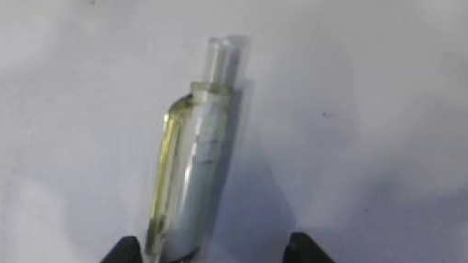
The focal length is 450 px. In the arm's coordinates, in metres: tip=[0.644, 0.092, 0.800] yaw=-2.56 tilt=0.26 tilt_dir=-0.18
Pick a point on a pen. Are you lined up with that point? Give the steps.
Pen: pixel (197, 119)
Going straight down, the gripper lands at: (210, 245)
Error right in the picture ≈ -0.004 m
Error up in the picture ≈ 0.035 m
Picture right, in the arm's axes = (cos(yaw), sin(yaw)) = (cos(-2.56), sin(-2.56)) = (-0.836, -0.549)
Picture up, in the arm's axes = (-sin(yaw), cos(yaw)) = (0.549, -0.836)
Move = error right * picture right + error up * picture up = -0.004 * (-0.836, -0.549) + 0.035 * (0.549, -0.836) = (0.023, -0.027) m
Goal = tip + move = (0.644, 0.092) + (0.023, -0.027) = (0.667, 0.065) m
Length of the move = sqrt(0.023^2 + (-0.027)^2) = 0.035 m
Lined up (within 0.02 m)? 0.035 >= 0.02, so no
